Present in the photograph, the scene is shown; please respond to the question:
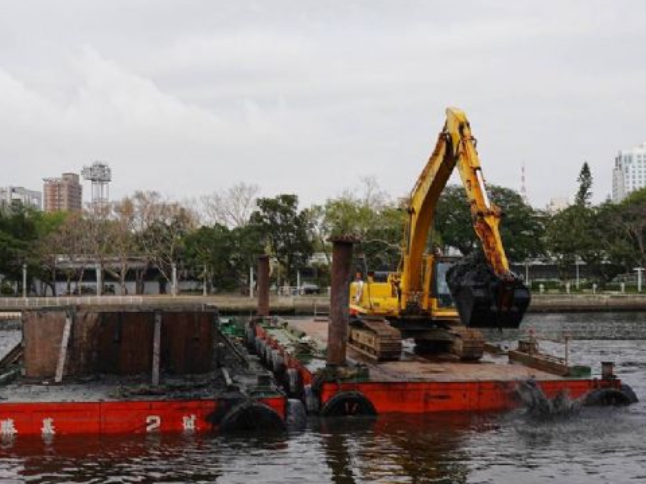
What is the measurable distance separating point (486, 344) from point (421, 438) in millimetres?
8086

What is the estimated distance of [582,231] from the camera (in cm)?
7577

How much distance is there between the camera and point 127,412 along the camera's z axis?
1379 cm

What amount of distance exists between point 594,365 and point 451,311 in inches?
306

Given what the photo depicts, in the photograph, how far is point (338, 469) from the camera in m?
12.2

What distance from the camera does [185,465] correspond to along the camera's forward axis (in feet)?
40.1

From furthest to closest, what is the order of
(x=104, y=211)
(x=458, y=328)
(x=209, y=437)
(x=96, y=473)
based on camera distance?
1. (x=104, y=211)
2. (x=458, y=328)
3. (x=209, y=437)
4. (x=96, y=473)

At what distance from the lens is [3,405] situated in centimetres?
1356

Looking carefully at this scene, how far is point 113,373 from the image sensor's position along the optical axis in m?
16.5

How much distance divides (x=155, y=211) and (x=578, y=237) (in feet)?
132

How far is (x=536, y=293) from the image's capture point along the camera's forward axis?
237ft

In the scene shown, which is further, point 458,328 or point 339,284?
point 458,328

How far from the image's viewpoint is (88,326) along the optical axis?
16388 mm

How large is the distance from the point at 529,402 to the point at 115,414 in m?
8.24

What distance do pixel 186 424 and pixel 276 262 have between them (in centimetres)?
5723

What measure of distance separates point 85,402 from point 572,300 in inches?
2247

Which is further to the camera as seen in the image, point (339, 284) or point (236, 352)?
point (236, 352)

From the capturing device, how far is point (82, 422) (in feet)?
44.7

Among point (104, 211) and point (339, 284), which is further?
point (104, 211)

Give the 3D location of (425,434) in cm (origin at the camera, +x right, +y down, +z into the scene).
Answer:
(189, 355, 1449)

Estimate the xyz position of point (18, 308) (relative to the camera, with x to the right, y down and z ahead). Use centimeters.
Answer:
(-2198, 481, 5683)

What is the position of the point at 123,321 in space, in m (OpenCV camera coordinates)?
(-4.19, 1.68, 16.52)

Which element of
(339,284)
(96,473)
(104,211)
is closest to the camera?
(96,473)
